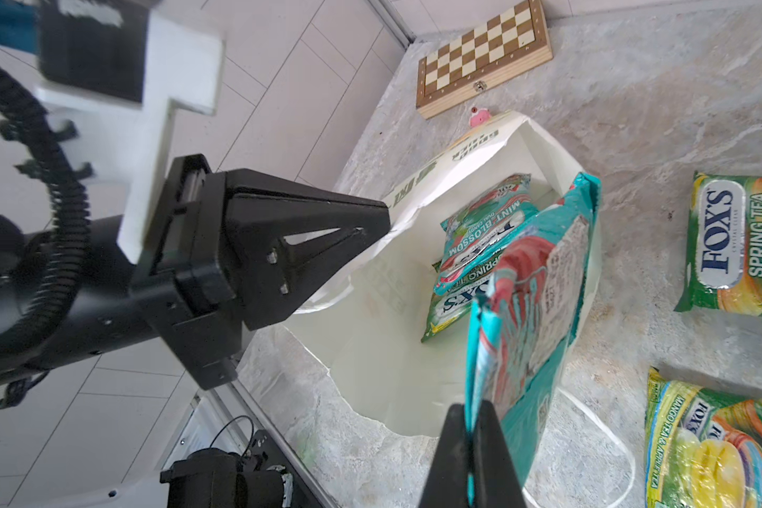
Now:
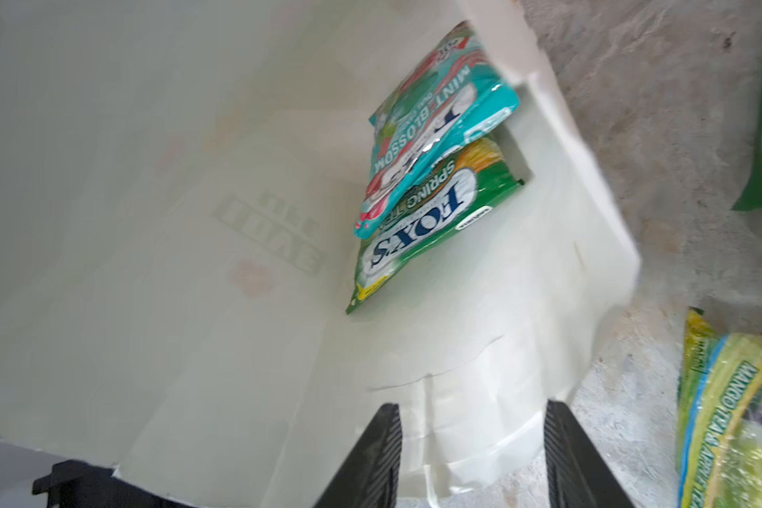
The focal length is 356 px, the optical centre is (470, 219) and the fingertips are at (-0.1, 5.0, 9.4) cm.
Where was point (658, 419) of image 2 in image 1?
[633, 440]
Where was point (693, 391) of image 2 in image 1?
[652, 414]
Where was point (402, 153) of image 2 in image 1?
[470, 245]
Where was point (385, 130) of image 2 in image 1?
[458, 231]
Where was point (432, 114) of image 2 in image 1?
[494, 225]
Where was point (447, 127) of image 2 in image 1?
[506, 232]
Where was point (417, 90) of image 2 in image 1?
[483, 210]
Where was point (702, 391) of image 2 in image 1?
[657, 413]
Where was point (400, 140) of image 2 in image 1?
[469, 237]
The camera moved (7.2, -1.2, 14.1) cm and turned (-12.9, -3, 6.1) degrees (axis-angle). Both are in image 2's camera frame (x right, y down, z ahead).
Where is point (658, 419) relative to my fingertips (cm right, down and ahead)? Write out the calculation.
Match in image 1: (633, 440)
Lens distortion: small, but non-square pixels can throw off triangulation
Depth by eye ~ 19.7 cm
Right of the camera ~ 10.5 cm
Down from the camera ~ 10.3 cm
From the fingertips = (right, down, depth) - fingertips = (10.5, 10.3, 19.7) - (-0.1, 5.0, 9.4) = (10.6, 5.3, 10.3) cm
Would closing now pinch that exact spot? no
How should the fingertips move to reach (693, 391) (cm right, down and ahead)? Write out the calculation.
Match in image 1: (652, 414)
Lens distortion: small, but non-square pixels can throw off triangulation
Depth by eye ~ 17.0 cm
Right of the camera ~ 10.7 cm
Down from the camera ~ 7.6 cm
From the fingertips = (right, down, depth) - fingertips = (10.7, 7.6, 17.0) - (-0.1, 5.0, 9.4) = (10.8, 2.6, 7.6) cm
Would closing now pinch that exact spot? no
